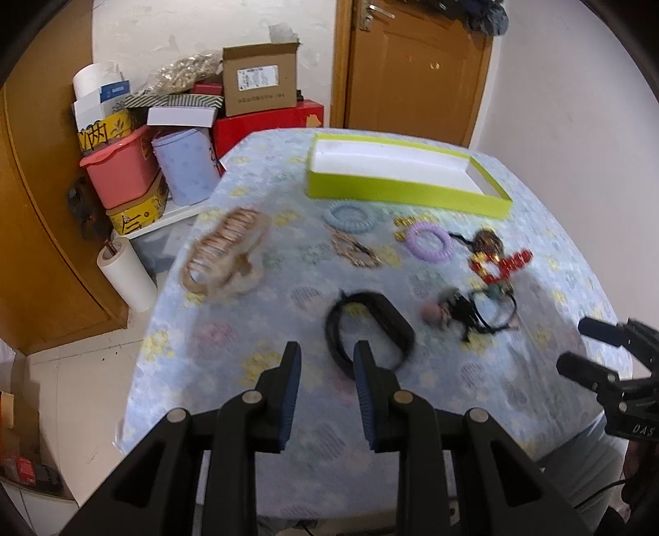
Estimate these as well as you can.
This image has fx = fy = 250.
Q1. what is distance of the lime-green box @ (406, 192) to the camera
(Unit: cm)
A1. 27.0 cm.

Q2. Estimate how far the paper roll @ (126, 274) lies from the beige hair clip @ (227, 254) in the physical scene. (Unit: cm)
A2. 72.8 cm.

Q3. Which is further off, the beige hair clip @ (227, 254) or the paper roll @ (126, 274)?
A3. The paper roll.

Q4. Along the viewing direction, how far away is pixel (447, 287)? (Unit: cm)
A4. 20.4 cm.

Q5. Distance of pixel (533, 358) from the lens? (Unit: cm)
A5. 15.8 cm.

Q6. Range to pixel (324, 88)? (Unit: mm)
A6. 812 mm.

